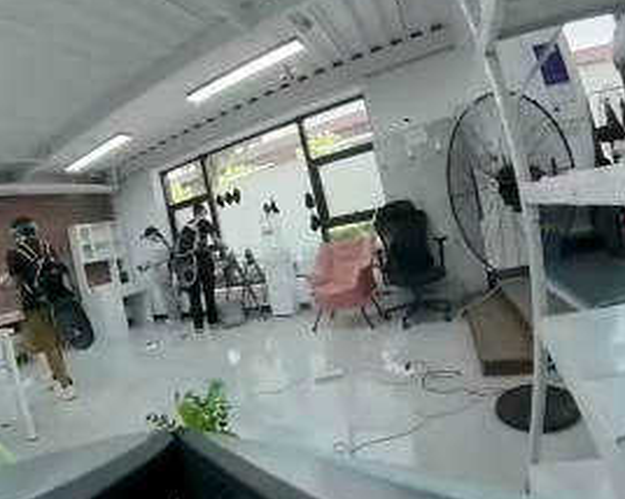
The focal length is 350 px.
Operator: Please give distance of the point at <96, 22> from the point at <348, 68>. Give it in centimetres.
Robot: approx. 286.2 centimetres
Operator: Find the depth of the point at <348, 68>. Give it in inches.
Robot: approx. 159.8 inches
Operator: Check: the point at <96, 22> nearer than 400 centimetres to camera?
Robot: yes
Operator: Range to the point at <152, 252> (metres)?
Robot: approx. 5.016 metres
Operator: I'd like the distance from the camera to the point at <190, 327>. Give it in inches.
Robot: approx. 173.9 inches
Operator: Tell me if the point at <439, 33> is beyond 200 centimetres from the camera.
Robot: yes
